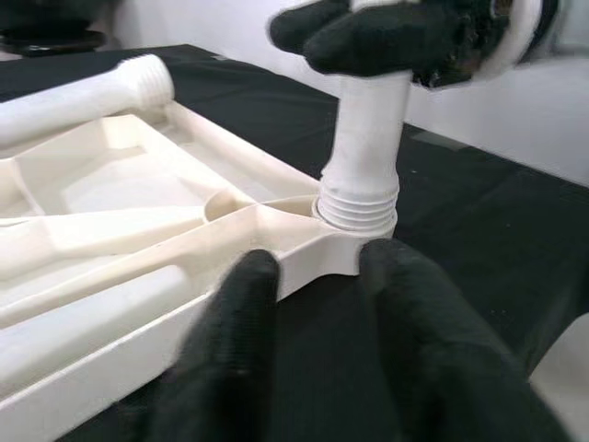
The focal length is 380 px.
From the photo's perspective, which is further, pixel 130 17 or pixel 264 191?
pixel 130 17

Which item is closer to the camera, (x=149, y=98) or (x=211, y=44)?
(x=149, y=98)

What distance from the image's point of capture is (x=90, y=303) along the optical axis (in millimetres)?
172

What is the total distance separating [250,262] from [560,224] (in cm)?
34.5

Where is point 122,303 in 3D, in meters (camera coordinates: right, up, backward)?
(-0.082, -0.038, -0.174)

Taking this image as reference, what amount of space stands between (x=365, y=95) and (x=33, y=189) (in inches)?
10.59

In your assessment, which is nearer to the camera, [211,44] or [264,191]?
[264,191]

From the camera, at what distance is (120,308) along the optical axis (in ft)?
0.564

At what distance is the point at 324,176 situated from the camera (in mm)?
237

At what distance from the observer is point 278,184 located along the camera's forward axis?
0.318 m

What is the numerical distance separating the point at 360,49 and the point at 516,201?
0.943 feet

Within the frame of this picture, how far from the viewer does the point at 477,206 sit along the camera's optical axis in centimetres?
34.8

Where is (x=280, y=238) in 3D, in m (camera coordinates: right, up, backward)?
(-0.012, -0.011, -0.242)

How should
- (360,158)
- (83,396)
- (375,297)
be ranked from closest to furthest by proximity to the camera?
(375,297)
(83,396)
(360,158)

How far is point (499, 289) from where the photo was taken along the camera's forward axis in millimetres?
257

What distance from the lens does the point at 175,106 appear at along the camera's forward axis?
1.327 ft

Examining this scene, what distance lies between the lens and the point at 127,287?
0.183m

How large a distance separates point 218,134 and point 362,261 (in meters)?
0.304

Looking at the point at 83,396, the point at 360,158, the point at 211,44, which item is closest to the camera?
the point at 83,396

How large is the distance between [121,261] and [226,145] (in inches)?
7.48

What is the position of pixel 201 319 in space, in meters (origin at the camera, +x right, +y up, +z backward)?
(-0.019, -0.019, -0.071)

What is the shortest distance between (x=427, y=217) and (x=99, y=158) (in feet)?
1.000

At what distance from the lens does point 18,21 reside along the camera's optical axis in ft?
2.892
